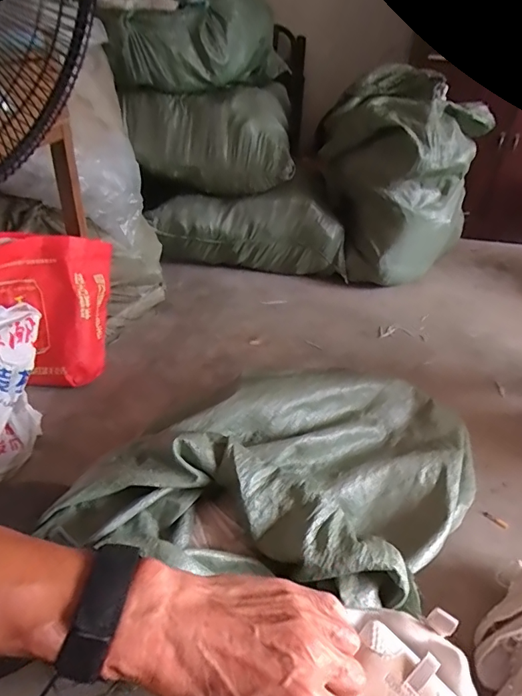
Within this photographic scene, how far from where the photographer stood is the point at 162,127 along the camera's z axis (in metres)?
1.517

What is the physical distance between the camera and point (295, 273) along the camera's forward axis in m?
1.861

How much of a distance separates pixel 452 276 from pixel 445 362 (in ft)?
2.144

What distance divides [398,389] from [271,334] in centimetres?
58.7

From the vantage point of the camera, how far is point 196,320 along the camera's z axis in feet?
5.115

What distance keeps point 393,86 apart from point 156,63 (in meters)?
0.905

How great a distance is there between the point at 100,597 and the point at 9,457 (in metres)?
0.919

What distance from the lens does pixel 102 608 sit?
235mm

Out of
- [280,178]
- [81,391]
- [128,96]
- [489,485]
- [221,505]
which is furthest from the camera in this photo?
[280,178]

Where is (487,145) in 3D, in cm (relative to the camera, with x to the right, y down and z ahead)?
(101.3, -90.4, 203.9)

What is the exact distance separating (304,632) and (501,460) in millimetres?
1066

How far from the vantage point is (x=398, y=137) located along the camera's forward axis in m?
1.468

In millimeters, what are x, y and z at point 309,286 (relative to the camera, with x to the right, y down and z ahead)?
(195, -250, 1844)

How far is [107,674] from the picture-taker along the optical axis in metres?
0.231

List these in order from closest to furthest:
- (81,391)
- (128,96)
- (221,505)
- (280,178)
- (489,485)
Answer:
(221,505) < (489,485) < (81,391) < (128,96) < (280,178)

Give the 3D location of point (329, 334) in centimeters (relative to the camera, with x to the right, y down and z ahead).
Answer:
(23.3, -4.7, 155.7)

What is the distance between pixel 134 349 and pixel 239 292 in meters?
0.557

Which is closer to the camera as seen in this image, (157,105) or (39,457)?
(39,457)

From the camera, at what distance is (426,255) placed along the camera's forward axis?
70.61 inches

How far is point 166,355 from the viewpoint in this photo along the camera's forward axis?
1.380 meters

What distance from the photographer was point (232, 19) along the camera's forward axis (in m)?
1.491

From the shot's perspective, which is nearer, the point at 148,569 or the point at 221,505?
the point at 148,569

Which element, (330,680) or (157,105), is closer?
(330,680)
